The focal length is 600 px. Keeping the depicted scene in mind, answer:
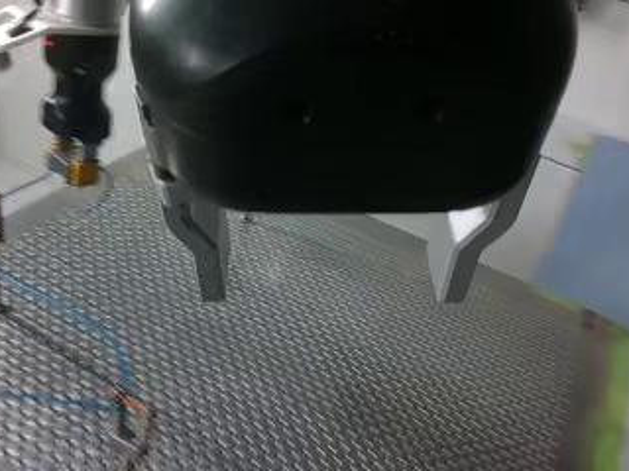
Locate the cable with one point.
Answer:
(65,307)

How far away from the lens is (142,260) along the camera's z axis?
803 mm

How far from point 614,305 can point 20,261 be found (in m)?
0.98

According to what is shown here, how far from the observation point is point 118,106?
1715mm

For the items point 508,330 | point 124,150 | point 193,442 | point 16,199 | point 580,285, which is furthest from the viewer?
point 16,199

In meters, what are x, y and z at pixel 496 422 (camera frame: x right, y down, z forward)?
(0.214, 0.222, 0.716)

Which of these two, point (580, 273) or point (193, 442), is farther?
point (580, 273)

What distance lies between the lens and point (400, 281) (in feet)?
2.95

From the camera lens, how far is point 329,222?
38.73 inches

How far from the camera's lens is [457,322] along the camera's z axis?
0.85 metres

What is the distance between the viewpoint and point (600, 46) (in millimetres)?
1235

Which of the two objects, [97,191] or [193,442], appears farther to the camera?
[97,191]

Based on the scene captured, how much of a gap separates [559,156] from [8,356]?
115.6 cm

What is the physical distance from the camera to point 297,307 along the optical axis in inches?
31.47

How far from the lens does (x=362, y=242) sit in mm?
960

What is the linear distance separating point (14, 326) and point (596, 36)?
1175mm

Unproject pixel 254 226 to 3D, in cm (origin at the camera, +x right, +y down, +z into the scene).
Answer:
(-9.3, -1.4, 92.6)

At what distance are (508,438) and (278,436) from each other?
0.27 m
